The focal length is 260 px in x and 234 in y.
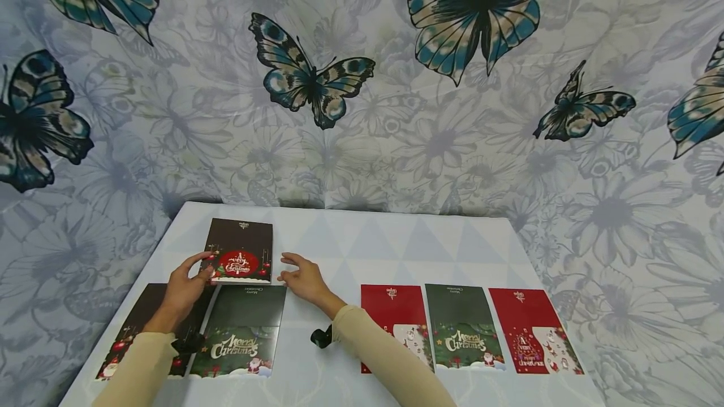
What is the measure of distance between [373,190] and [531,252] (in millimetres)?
499

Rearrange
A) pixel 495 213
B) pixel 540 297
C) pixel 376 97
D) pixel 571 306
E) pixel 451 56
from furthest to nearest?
pixel 495 213
pixel 540 297
pixel 571 306
pixel 376 97
pixel 451 56

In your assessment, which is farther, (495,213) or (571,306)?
(495,213)

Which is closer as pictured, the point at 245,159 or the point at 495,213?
the point at 245,159

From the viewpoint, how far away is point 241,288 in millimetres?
608

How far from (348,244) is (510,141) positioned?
494 millimetres

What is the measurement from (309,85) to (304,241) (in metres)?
0.424

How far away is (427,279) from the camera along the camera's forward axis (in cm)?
66.5

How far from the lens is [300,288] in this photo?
50.5cm

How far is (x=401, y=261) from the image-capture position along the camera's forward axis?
0.703 m

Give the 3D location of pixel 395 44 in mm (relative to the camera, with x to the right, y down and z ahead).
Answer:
(57, -310, 458)

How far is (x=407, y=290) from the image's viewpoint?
65.3cm

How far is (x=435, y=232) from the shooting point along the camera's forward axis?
2.549 feet

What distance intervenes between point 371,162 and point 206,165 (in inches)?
15.83

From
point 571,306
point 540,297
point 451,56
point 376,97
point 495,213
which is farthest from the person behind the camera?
point 495,213

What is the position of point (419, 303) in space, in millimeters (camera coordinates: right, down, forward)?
(135, 266, 629)

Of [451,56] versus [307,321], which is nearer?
[451,56]

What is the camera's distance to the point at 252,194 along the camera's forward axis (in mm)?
732

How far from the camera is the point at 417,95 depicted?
1.672 ft

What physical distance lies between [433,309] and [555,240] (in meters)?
0.481

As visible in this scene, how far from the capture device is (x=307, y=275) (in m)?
0.523

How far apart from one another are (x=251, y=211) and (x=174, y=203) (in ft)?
0.690

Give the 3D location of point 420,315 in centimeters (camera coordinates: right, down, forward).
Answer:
(13.4, 28.8, 61.0)
